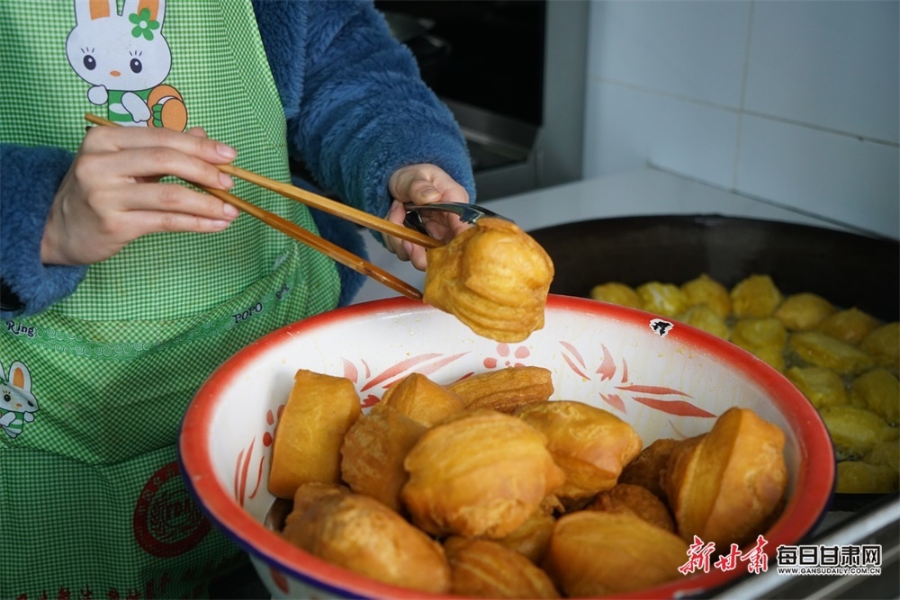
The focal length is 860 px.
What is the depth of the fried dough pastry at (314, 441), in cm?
57.0
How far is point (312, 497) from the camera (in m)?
0.520
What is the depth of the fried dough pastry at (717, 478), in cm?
49.5
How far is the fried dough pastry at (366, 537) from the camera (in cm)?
43.7
